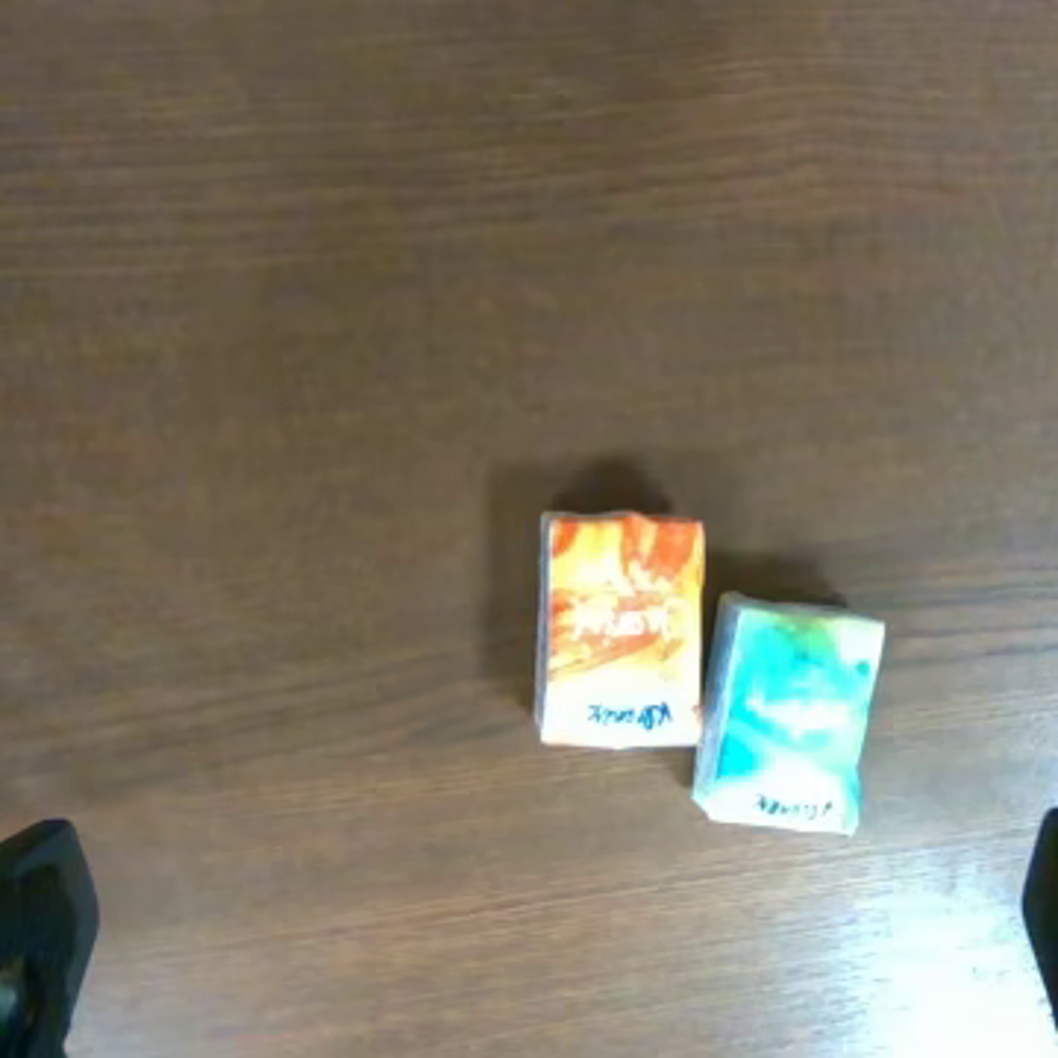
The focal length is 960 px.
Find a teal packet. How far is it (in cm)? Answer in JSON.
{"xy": [794, 650], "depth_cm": 31.3}
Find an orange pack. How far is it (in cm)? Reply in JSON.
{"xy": [618, 598], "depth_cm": 30.7}
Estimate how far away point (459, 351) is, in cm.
33.0
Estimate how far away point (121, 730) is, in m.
0.324
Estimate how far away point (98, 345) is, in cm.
31.8
